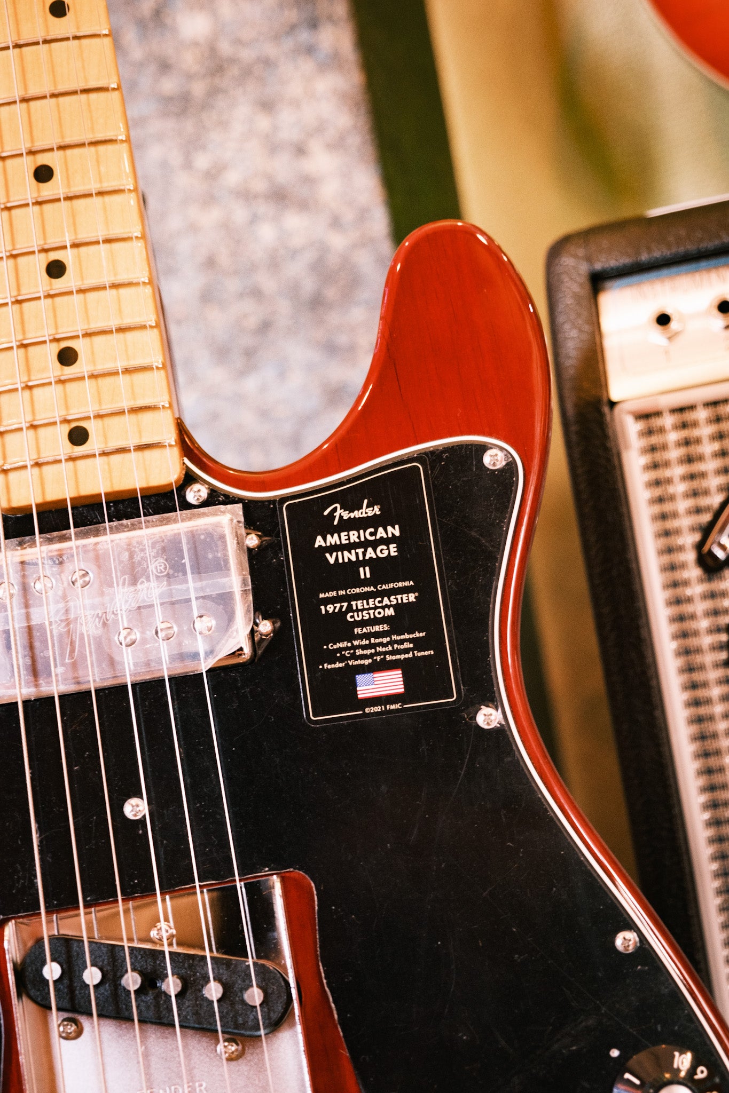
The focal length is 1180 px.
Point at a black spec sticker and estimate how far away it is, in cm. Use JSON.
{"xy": [369, 598], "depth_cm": 32.6}
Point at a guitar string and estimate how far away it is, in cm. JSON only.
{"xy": [175, 743], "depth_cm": 32.1}
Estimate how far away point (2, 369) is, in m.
0.342
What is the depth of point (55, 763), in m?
0.322
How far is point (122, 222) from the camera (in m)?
0.344
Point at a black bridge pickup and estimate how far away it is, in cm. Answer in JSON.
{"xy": [158, 986], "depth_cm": 30.9}
